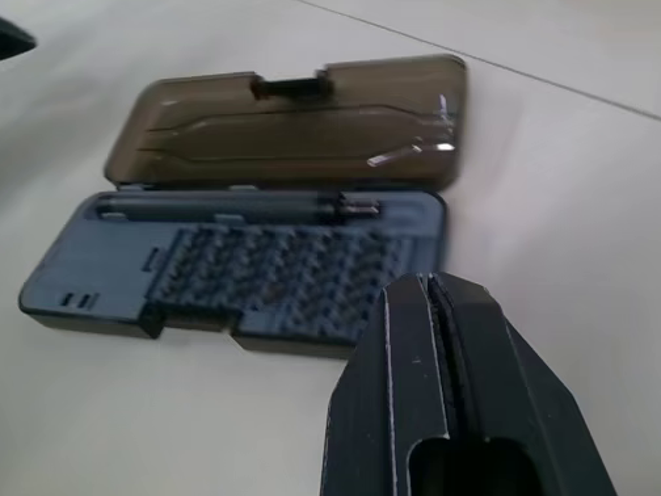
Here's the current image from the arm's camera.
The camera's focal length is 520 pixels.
1. The tray at x=241, y=268 — depth, in centimeters?
About 22.3 cm from the camera.
2. Of the point at x=377, y=55 and the point at x=348, y=236, which sits deeper in the scene?
The point at x=377, y=55 is farther.
3. how far away is the point at x=426, y=407 from the camera in this shot
Measure in centimeters.
6.0 cm, roughly.
4. How far away from the viewer does the point at x=412, y=121 sit, in centimeters?
27.1 cm, roughly.
5. How far from the camera would you say the point at x=67, y=280 is, in centimeters?
I'd say 25.7 cm.
6. Please identify which of the point at x=142, y=328 and the point at x=348, y=22 is nearest the camera.
The point at x=142, y=328 sits closer.
